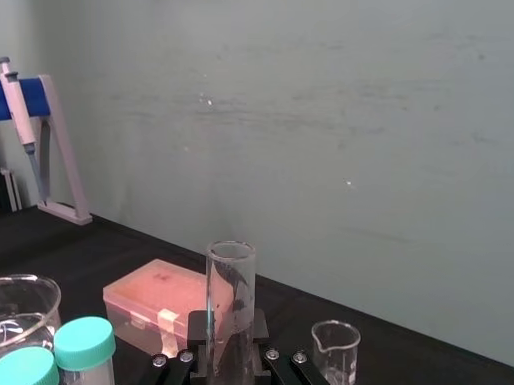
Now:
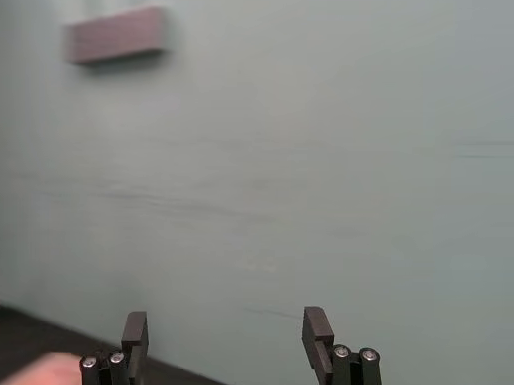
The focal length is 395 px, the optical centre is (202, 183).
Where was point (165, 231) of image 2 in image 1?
[261, 146]
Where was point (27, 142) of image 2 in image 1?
[116, 61]
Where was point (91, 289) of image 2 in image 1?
[185, 207]
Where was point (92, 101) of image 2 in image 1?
[180, 9]
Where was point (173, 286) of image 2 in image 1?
[269, 204]
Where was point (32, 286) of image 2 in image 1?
[130, 205]
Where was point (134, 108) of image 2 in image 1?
[225, 12]
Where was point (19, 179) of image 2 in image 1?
[111, 100]
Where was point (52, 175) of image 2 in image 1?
[142, 94]
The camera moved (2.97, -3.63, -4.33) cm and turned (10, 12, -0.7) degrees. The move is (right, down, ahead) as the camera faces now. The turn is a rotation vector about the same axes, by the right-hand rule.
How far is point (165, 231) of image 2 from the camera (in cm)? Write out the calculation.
In image 1: (261, 146)
Lens distortion: small
Without the rotation = (261, 146) rotated by (-10, -12, 0.7) degrees = (178, 216)
Disparity in y = 216 − 231 = -15 px
Pixels from centre = 216 − 183 = 33 px
Depth = (focal length × move down − pixels from centre × move ahead) / disparity = (395 × (-3.63) − 33 × (-4.33)) / (-15) = (-1433.85 − (-142.89)) / (-15) = -1290.96 / (-15) = 86.1 cm
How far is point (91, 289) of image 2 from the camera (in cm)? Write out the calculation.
In image 1: (185, 207)
Lens distortion: small
Without the rotation = (185, 207) rotated by (-10, -12, 0.7) degrees = (98, 279)
Disparity in y = 279 − 289 = -10 px
Pixels from centre = 279 − 183 = 96 px
Depth = (focal length × move down − pixels from centre × move ahead) / disparity = (395 × (-3.63) − 96 × (-4.33)) / (-10) = (-1433.85 − (-415.68)) / (-10) = -1018.17 / (-10) = 101.8 cm
